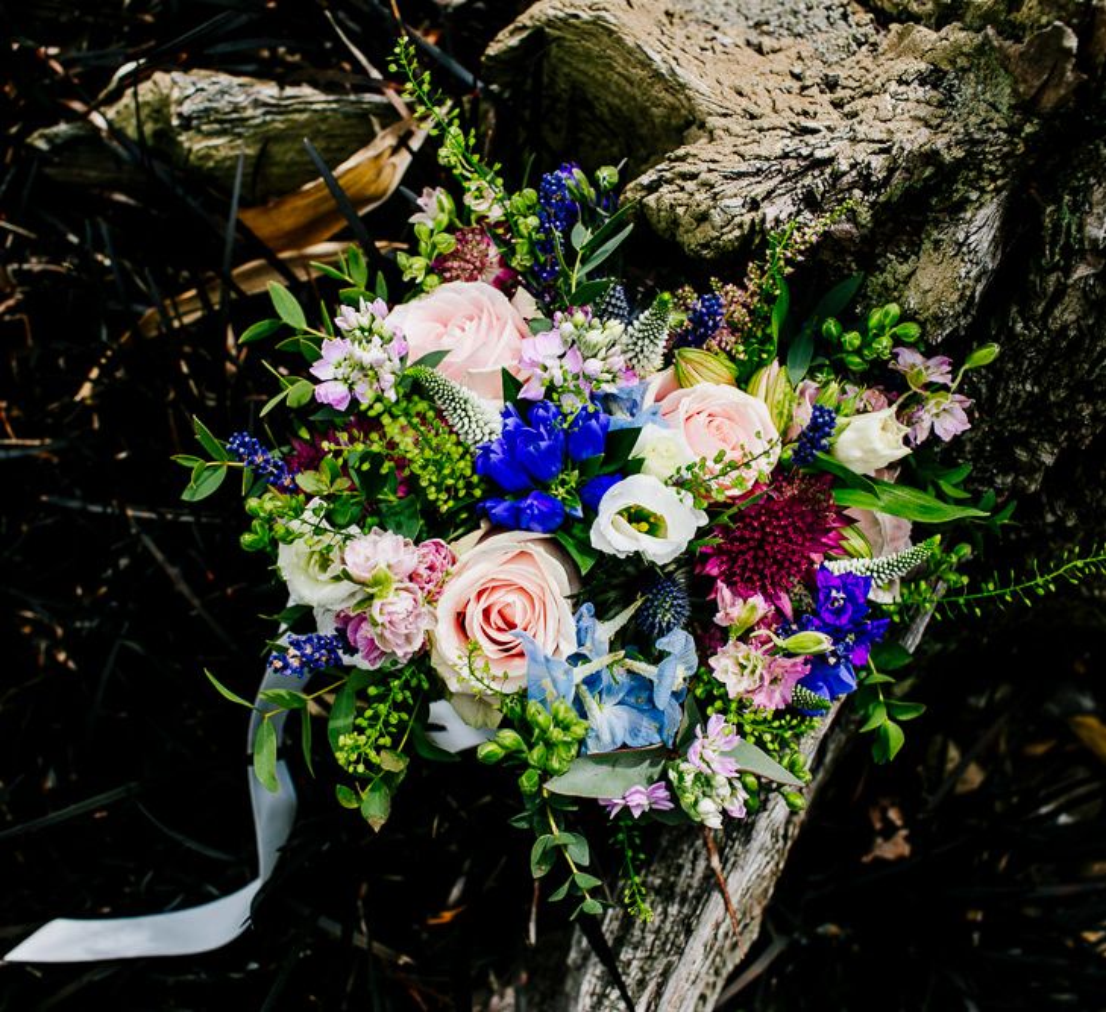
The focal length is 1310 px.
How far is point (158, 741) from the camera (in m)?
0.727
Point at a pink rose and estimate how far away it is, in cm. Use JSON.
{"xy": [502, 610], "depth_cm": 48.8}
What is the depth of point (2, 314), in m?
0.764
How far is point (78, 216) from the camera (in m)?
0.771
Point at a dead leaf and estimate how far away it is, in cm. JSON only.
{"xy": [352, 178], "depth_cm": 68.1}
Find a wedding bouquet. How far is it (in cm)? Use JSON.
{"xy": [586, 513], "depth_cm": 50.7}
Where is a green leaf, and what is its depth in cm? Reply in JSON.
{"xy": [904, 504], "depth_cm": 52.2}
